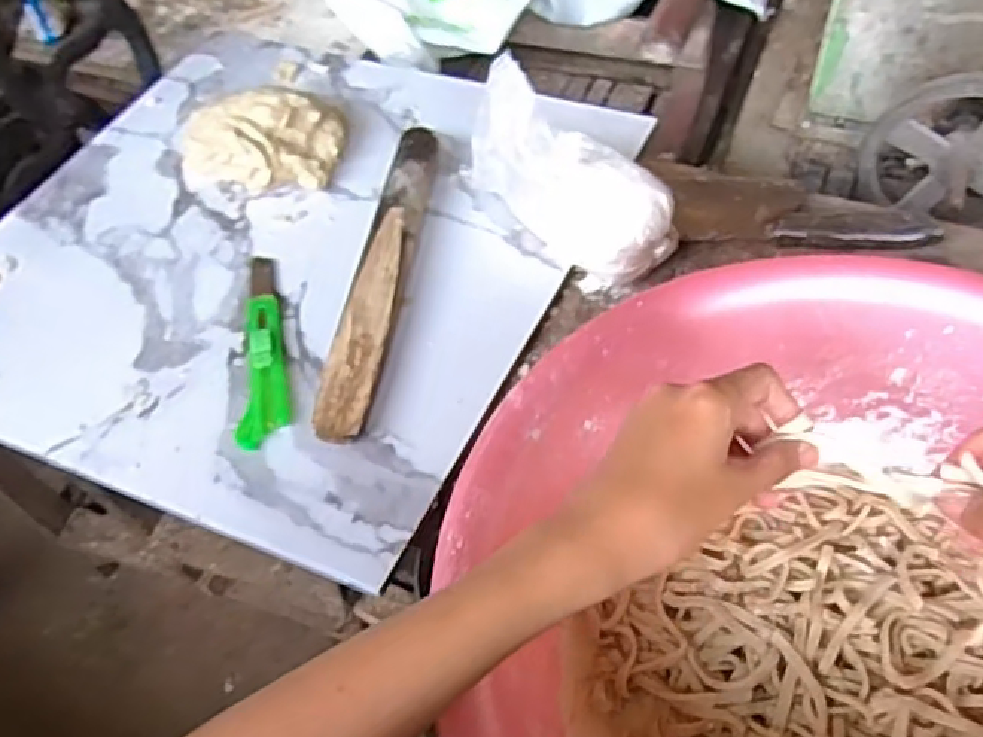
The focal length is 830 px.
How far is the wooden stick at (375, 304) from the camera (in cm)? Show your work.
Opposite edges: (422, 127), (332, 442)
Actual size parallel to the image plane: about 25.0 cm
Size in the image = sqrt((422 - 332)^2 + (442 - 127)^2) = 328 px
Depth = focal length * actual size / size in the image = 830 * 25.0 / 328 = 63.3 cm
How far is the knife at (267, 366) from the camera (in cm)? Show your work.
Opposite edges: (271, 260), (255, 450)
Actual size parallel to the image plane: about 14.4 cm
Size in the image = sqrt((271 - 255)^2 + (450 - 260)^2) = 191 px
Depth = focal length * actual size / size in the image = 830 * 14.4 / 191 = 62.6 cm
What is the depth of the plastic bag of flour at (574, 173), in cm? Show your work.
Opposite edges: (485, 88), (675, 250)
Actual size parallel to the image plane: about 18.9 cm
Size in the image = sqrt((675 - 485)^2 + (250 - 88)^2) = 250 px
Depth = focal length * actual size / size in the image = 830 * 18.9 / 250 = 62.7 cm
